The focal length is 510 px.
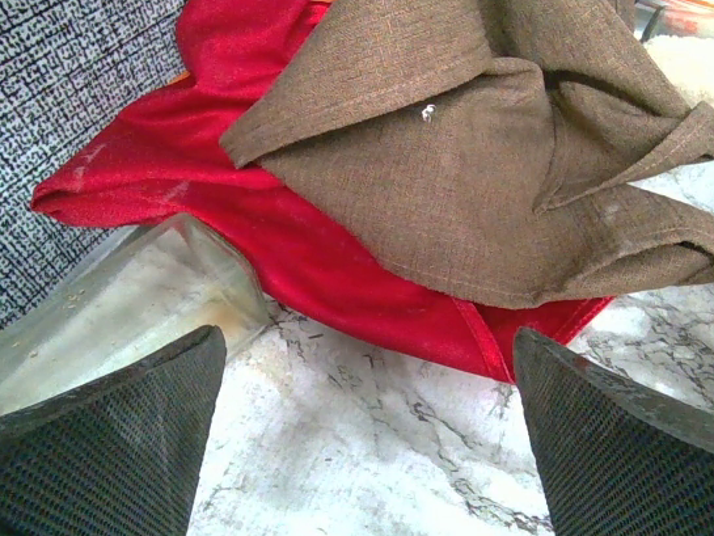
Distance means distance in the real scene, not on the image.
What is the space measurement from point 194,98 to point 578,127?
226 millimetres

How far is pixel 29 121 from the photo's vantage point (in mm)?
282

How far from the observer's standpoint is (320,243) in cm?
25.8

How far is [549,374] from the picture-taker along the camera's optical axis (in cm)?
11.7

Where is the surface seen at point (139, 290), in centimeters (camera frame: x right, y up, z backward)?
(-10.7, -1.1, -25.6)

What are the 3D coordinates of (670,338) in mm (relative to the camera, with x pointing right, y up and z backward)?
(153, -35, -244)

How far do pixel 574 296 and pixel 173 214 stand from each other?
191mm

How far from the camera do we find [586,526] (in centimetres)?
9.6

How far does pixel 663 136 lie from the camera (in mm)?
236

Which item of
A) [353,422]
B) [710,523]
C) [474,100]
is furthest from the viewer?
[474,100]

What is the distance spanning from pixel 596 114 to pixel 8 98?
30.2 centimetres

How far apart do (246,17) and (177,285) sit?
0.20 meters

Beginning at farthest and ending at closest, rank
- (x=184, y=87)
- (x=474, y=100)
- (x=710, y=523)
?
(x=184, y=87) → (x=474, y=100) → (x=710, y=523)

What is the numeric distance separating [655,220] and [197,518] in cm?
23.4

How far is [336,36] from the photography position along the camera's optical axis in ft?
0.69

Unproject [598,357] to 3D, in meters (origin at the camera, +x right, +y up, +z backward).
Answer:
(0.115, -0.042, -0.239)

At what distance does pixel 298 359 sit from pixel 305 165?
0.10 metres

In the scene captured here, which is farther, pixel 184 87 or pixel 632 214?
pixel 184 87

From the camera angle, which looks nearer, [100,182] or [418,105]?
[418,105]

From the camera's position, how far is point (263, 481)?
208 millimetres

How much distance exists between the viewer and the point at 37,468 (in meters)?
0.07

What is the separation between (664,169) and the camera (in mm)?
242

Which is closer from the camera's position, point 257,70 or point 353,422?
point 353,422
